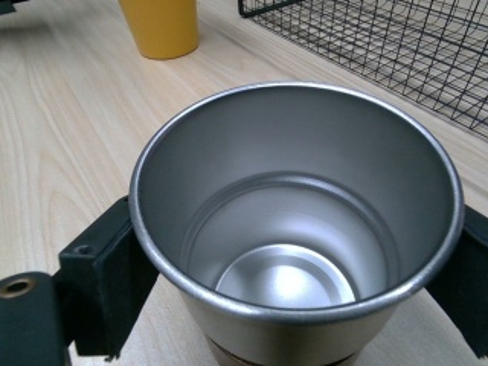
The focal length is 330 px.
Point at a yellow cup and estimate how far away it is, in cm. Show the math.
Pixel: (162, 19)
Edge pixels: (130, 29), (197, 29)
Apparent size = 197 - 130 = 67 px
Physical size: about 5.9 cm
Depth = focal length * physical size / apparent size = 330 * 5.9 / 67 = 29.1 cm
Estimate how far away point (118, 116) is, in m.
0.25
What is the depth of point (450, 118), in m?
0.23
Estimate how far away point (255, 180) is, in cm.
12.0
